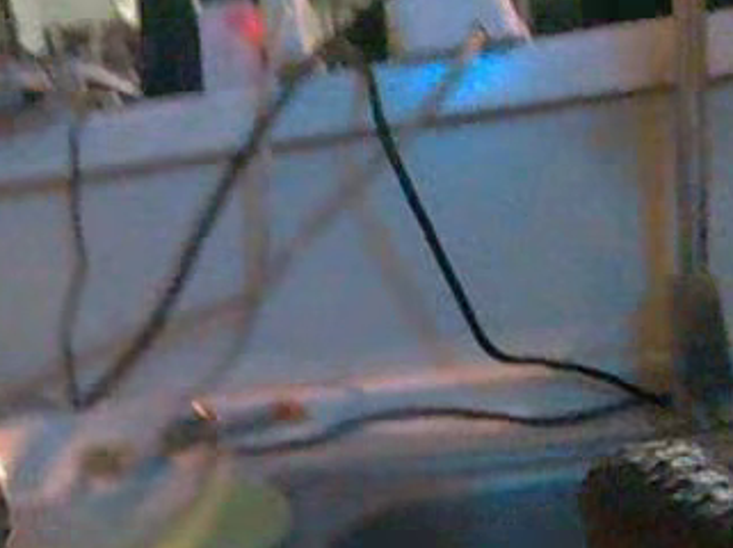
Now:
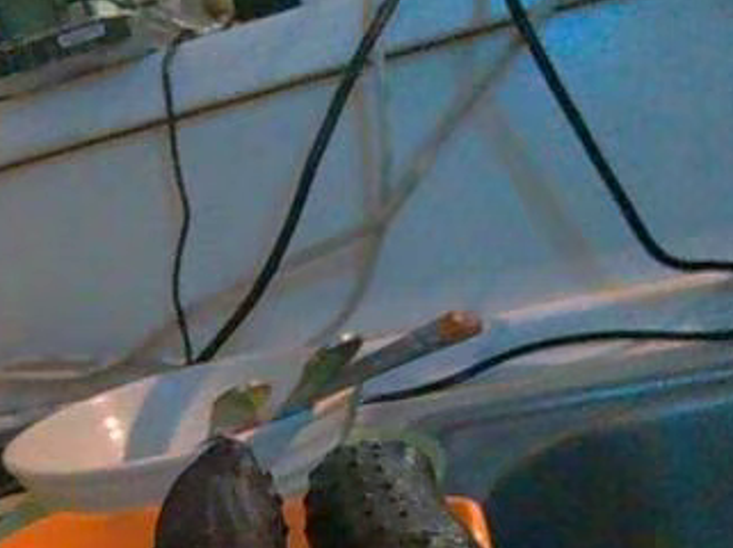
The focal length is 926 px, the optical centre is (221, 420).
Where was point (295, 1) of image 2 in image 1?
[198, 85]
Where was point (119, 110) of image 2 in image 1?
[28, 167]
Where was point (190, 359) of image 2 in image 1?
[76, 400]
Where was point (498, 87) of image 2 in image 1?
[369, 187]
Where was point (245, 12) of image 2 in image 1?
[152, 87]
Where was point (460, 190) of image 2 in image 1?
[328, 272]
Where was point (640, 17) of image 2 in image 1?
[488, 142]
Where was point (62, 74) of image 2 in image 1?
out of view
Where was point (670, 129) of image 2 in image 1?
[508, 239]
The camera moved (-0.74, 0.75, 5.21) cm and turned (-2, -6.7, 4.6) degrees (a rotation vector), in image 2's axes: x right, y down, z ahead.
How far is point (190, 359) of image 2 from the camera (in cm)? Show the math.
In image 1: (76, 400)
Lens distortion: small
With the camera's turn undone = (76, 400) rotated by (2, 6.7, -4.6) degrees = (183, 375)
Disparity in y = 375 − 359 = 16 px
Pixels from centre = 375 − 420 = -45 px
Depth = (focal length × move down − pixels from centre × move ahead) ÷ disparity = (926 × 0.75 − (-45) × 5.21) ÷ 16 = (694.5 − (-234.45)) ÷ 16 = 928.95 ÷ 16 = 58.1 cm
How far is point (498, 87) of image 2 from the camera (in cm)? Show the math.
In image 1: (369, 187)
Lens distortion: small
With the camera's turn undone = (369, 187) rotated by (2, 6.7, -4.6) degrees = (463, 130)
Disparity in y = 130 − 87 = 43 px
Pixels from centre = 130 − 420 = -290 px
Depth = (focal length × move down − pixels from centre × move ahead) ÷ disparity = (926 × 0.75 − (-290) × 5.21) ÷ 43 = (694.5 − (-1510.9)) ÷ 43 = 2205.4 ÷ 43 = 51.3 cm
